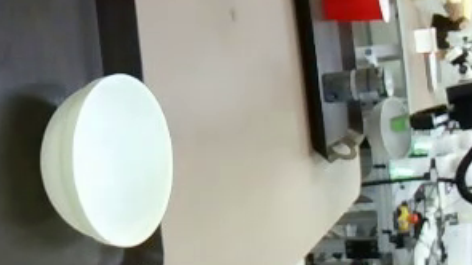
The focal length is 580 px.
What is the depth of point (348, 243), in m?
2.978
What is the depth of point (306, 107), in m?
0.885
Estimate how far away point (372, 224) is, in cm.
287.3
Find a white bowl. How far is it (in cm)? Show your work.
Position in the image: (106, 147)
Edges: (106, 77), (106, 243)
Span in the image = 243 - 77 = 166 px
True span ≈ 10.5 cm
Depth = focal length * true span / span in the image = 580 * 10.5 / 166 = 36.7 cm
